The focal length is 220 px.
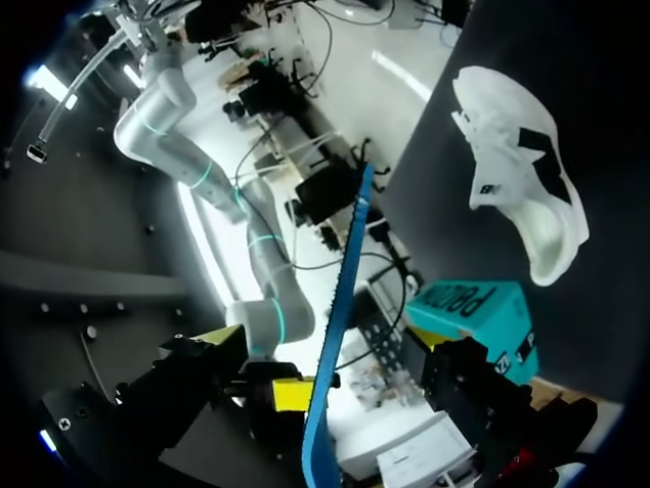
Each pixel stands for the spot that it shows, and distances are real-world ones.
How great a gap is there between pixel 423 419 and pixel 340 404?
1.382 metres

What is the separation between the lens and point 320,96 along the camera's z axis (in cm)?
233.1

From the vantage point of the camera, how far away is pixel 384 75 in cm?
118.5

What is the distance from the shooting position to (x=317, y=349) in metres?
2.910

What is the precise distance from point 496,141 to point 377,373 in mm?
3439

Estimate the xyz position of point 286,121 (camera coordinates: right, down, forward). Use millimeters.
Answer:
(-705, -2238, 3440)

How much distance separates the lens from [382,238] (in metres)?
2.976

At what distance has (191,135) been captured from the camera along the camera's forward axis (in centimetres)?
360.2

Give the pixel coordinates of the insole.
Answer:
(340, 306)

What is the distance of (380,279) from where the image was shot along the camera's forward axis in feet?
10.061

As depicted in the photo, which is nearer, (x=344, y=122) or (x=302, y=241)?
(x=344, y=122)

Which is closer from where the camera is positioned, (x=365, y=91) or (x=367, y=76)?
(x=367, y=76)

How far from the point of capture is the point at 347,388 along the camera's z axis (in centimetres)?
284.0

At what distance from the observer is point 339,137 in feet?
8.801

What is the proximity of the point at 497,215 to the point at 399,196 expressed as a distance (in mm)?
373

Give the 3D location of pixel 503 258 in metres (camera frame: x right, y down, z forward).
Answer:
(0.367, 0.027, 0.334)

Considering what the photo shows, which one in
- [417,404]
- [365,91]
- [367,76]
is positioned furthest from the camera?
[417,404]

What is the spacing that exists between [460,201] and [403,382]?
3.258 metres
